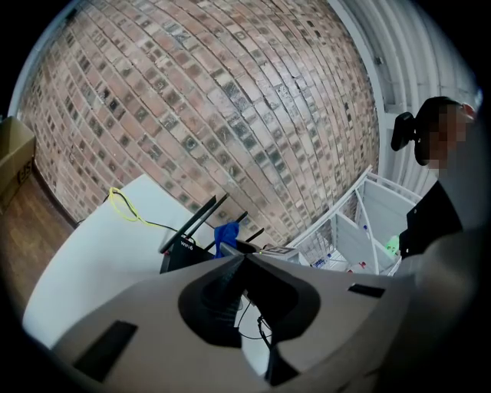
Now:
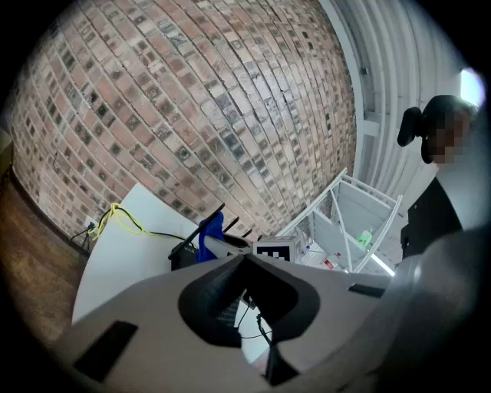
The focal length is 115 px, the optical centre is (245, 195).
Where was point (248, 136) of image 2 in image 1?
[259, 124]
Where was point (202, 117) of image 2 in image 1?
[209, 106]
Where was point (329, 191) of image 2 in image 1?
[354, 191]
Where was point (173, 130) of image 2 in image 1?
[180, 119]
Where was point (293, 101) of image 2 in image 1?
[307, 88]
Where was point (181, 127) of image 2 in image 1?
[187, 116]
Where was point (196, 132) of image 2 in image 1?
[203, 121]
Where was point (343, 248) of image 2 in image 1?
[370, 256]
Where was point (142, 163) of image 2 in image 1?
[149, 153]
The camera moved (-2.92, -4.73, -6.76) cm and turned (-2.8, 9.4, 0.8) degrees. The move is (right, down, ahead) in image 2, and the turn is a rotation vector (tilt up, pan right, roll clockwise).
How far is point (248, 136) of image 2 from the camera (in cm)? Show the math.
Same point in image 1: (259, 124)
Lens distortion: too large to triangulate
Estimated depth: about 49.5 cm
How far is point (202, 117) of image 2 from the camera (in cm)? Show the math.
Same point in image 1: (209, 106)
Lens distortion: too large to triangulate
Estimated depth: about 38.4 cm
